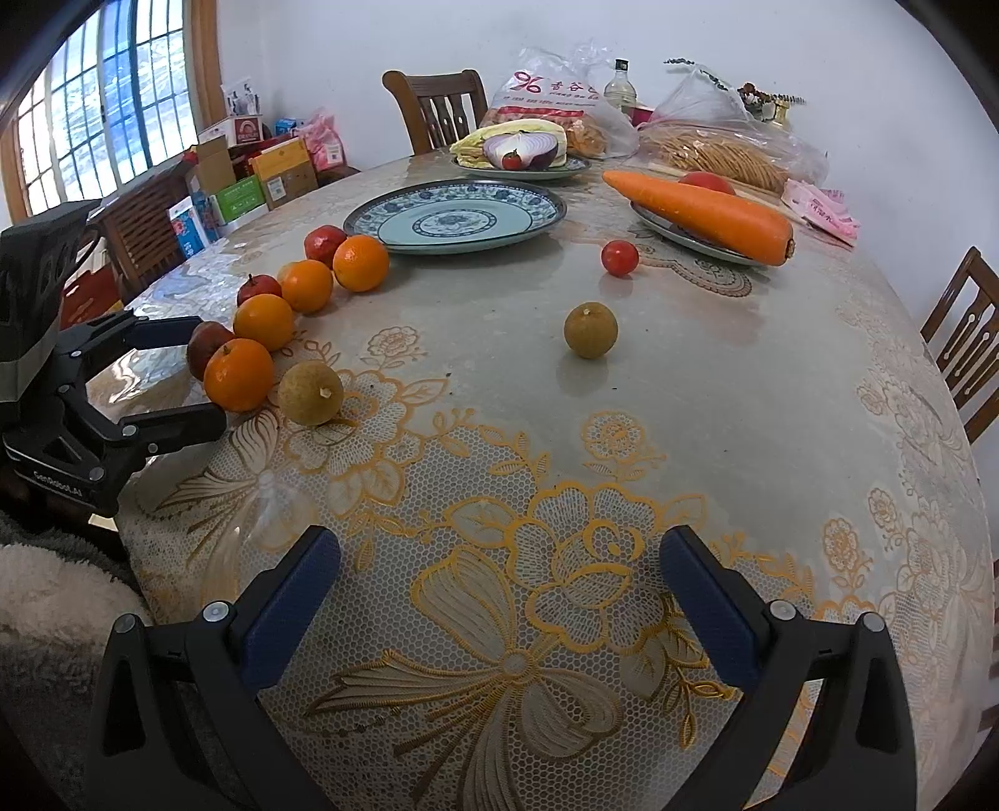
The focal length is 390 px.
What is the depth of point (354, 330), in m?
0.193
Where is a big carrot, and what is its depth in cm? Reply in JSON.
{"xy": [750, 229], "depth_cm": 20.4}
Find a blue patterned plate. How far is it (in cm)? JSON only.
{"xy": [442, 215], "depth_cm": 29.2}
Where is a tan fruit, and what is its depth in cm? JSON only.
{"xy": [591, 325], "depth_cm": 15.8}
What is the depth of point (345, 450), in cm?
14.1
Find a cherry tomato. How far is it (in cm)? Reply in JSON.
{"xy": [619, 257], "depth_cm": 21.5}
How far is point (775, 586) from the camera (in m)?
0.100
